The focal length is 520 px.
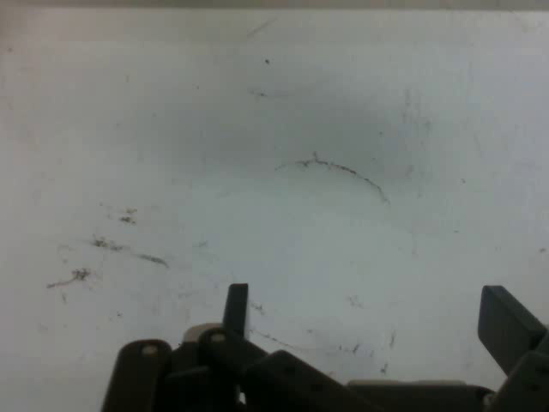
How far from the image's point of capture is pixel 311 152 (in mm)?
284

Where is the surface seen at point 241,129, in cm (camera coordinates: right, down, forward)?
(-1.9, -4.2, 28.8)

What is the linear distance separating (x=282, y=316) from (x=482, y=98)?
15.9cm

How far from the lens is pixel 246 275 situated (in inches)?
11.51

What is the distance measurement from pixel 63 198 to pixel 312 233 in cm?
14.4

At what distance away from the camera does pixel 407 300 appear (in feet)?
0.935

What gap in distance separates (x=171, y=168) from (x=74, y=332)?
0.112m

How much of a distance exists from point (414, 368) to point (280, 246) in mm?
100

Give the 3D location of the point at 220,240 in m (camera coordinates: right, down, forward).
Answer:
(-0.031, 0.020, 0.293)

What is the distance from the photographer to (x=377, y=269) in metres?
0.285

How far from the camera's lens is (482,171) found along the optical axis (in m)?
0.276

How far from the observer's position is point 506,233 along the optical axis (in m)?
0.277

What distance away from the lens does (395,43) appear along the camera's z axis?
0.907ft

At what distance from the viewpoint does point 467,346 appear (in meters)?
0.285

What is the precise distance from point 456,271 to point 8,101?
26.9 centimetres

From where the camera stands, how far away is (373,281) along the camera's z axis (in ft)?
0.937

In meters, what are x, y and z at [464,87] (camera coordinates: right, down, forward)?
(0.099, -0.062, 0.274)

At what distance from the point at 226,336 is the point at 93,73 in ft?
0.716
